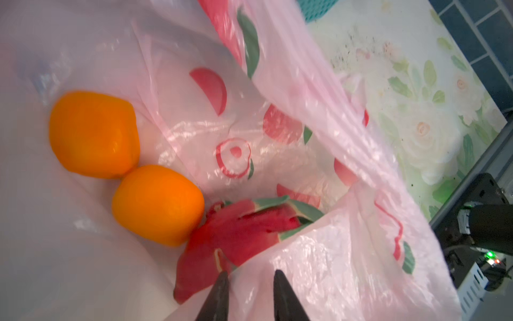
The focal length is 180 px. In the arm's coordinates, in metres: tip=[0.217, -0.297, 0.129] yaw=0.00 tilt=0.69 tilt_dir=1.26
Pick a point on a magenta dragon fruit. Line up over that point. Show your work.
Magenta dragon fruit: at (238, 236)
Where the gripper would land: (247, 279)
Gap right in the picture ~ 0.003 m
Gap up in the picture ~ 0.016 m
Picture right, in the arm's axes = (cos(yaw), sin(yaw)) = (cos(0.00), sin(0.00)) = (1.000, 0.000)
Picture up, in the arm's axes = (-sin(yaw), cos(yaw)) = (0.000, 1.000)
Move = gap right * picture right + gap up * picture up = 0.003 * (1.000, 0.000) + 0.016 * (0.000, 1.000) = (0.003, 0.016) m
Goal = tip + move = (0.217, -0.297) + (0.003, 0.016) = (0.220, -0.281) m
Distance to move = sqrt(0.003**2 + 0.016**2) = 0.016 m
Lined up already (within 0.02 m)? 0.016 < 0.02, so yes
